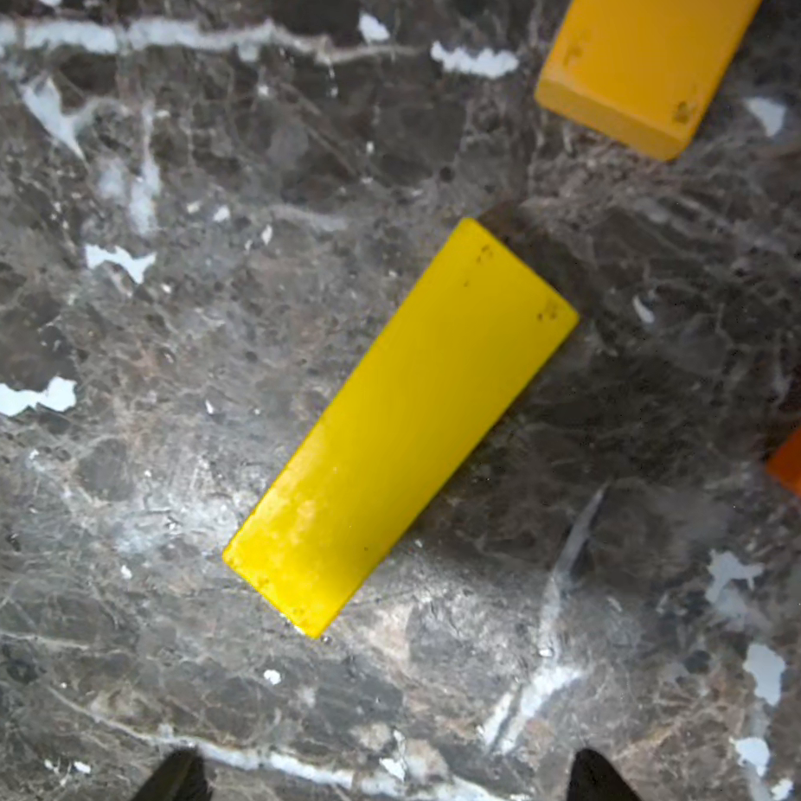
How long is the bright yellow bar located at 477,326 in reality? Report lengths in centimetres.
~8.9 centimetres
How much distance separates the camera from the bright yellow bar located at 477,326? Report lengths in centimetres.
~11.6 centimetres
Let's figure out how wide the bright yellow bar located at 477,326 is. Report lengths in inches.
~1.1 inches
